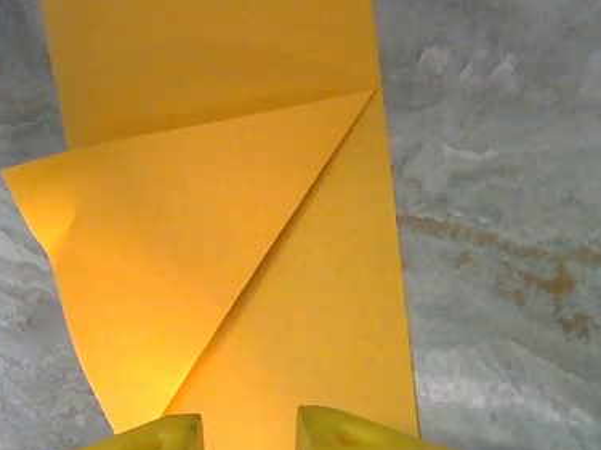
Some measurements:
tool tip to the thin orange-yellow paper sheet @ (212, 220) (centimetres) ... 6
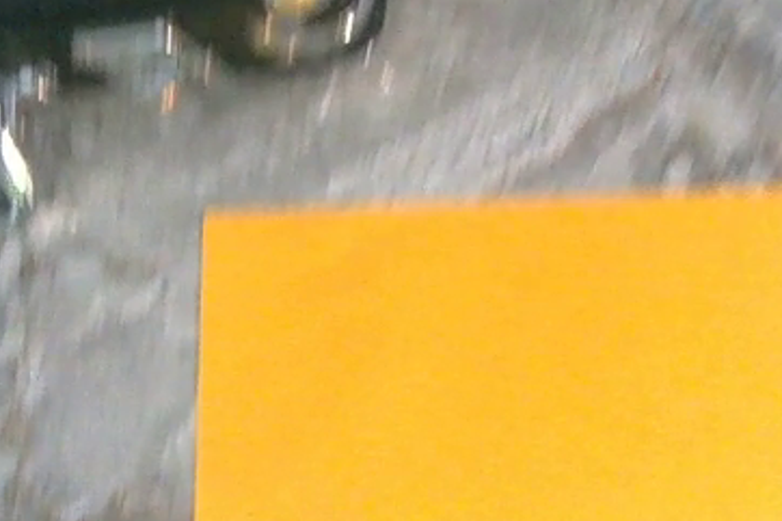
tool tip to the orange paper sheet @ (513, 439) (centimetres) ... 11
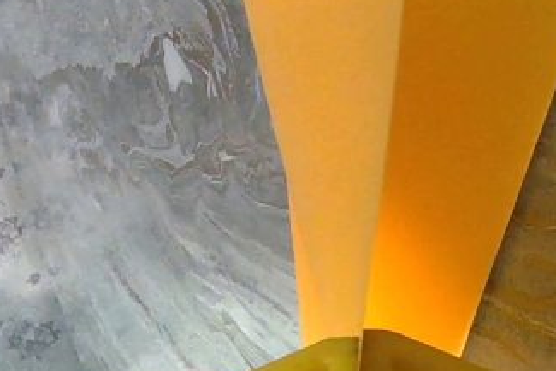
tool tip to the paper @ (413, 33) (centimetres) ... 5
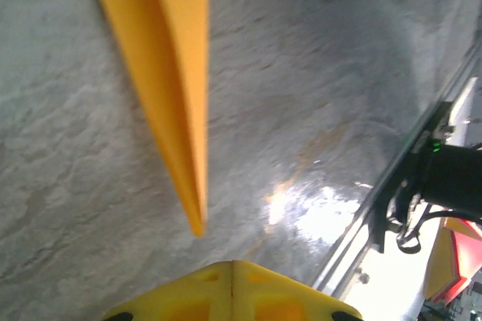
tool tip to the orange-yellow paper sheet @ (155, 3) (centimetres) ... 7
